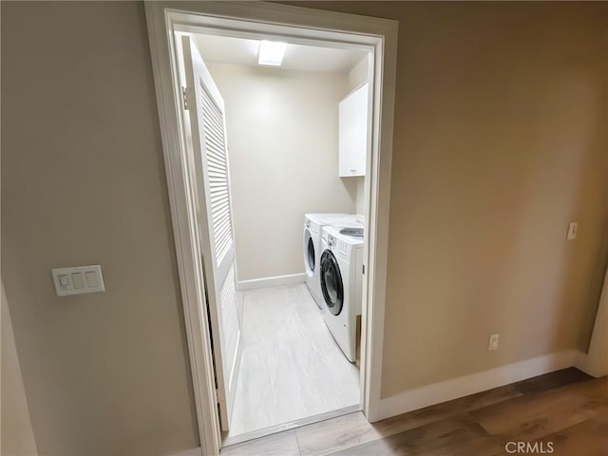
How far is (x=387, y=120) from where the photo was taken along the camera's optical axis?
1118mm

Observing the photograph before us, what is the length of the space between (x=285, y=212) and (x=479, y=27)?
8.01ft

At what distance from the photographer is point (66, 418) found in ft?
3.51

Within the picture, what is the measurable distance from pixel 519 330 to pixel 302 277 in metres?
2.30

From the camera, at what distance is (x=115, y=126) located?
2.95 ft

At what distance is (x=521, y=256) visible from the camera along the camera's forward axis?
4.93 feet

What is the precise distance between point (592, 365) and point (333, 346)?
5.93 feet

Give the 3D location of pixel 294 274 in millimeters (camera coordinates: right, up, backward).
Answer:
(-136, -628, -3408)

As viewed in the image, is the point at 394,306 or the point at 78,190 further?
the point at 394,306

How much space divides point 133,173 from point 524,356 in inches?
100

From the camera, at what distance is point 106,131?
0.90 meters

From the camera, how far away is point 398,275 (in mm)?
1325

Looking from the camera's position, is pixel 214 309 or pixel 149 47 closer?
pixel 149 47

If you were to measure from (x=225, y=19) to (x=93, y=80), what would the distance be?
509 mm

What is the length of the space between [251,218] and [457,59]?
8.25ft

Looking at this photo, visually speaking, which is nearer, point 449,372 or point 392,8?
point 392,8

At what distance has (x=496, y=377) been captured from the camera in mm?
1684

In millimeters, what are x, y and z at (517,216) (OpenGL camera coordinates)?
(1215, 68, -1426)

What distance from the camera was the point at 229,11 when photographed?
0.90m

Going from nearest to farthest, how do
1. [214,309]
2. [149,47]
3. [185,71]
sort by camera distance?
[149,47] < [185,71] < [214,309]

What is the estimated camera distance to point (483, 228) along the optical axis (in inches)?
54.7

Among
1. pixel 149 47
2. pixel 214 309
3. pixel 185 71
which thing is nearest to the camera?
pixel 149 47

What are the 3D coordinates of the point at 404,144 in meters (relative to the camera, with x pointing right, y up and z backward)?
(0.47, 0.39, -1.17)
